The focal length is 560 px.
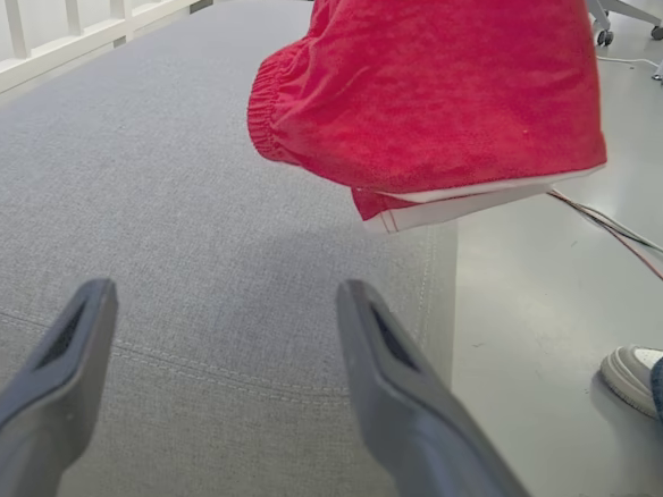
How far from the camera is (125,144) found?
18.98 inches

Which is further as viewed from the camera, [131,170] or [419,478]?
[131,170]

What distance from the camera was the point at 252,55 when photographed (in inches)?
29.32

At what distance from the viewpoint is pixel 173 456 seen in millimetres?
329

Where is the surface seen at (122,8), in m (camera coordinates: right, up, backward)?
(-0.482, 0.566, -1.228)

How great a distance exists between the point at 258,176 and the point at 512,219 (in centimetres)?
89.8

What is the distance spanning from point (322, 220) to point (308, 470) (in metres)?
0.187

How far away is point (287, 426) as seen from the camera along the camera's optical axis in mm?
325

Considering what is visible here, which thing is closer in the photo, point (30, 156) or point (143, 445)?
point (143, 445)

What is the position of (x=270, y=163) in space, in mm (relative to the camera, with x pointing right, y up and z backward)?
(-53, 75, -484)

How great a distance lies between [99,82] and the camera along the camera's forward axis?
23.74 inches

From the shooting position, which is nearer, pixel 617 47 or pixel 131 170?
pixel 131 170

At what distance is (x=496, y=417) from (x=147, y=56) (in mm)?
660

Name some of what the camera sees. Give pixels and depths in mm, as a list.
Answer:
- hanging clothing (446, 58): 228 mm
- seat (118, 216): 397 mm

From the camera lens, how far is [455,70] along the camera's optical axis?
0.228 m

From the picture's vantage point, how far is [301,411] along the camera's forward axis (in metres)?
0.326

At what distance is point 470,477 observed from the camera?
0.067 metres

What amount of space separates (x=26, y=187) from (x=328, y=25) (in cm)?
30.4
